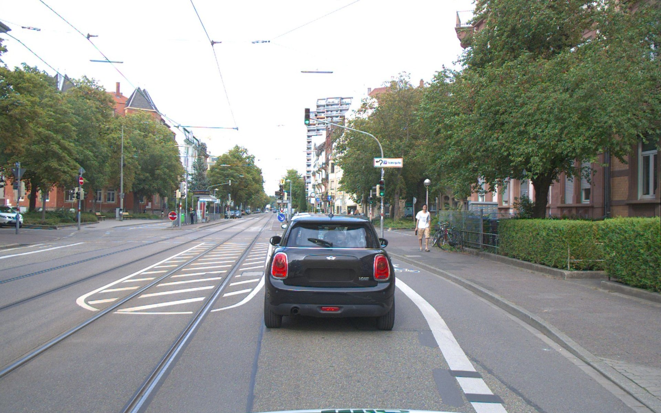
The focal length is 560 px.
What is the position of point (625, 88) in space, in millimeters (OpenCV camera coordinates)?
(6792, -2555, 13046)

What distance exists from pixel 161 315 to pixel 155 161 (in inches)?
2777

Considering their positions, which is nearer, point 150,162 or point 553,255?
point 553,255

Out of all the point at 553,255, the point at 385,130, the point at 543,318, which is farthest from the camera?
the point at 385,130

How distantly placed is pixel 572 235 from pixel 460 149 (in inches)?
175

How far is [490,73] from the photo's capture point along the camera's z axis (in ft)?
52.9

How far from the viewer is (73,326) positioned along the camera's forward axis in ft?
24.4

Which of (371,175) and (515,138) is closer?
(515,138)

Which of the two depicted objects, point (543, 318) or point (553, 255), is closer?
point (543, 318)

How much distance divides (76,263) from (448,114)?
11.4 meters

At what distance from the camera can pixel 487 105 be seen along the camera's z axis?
13.8 m

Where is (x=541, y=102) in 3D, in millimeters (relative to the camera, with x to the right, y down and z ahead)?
(5118, -2392, 13828)

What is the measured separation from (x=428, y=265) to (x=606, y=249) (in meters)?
5.66

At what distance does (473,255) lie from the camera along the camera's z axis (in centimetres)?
1864

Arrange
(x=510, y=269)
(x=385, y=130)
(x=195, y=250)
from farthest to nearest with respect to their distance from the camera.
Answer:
(x=385, y=130)
(x=195, y=250)
(x=510, y=269)

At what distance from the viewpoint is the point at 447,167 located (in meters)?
16.5

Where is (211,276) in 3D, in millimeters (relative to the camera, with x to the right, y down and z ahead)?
(-2984, 1665, 13325)

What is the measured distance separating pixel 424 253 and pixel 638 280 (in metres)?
11.0

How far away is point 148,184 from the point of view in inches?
2907

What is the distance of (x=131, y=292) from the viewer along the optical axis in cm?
1062

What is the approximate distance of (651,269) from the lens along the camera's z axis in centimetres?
908

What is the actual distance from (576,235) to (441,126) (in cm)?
507

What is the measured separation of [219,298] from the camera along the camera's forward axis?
996 centimetres
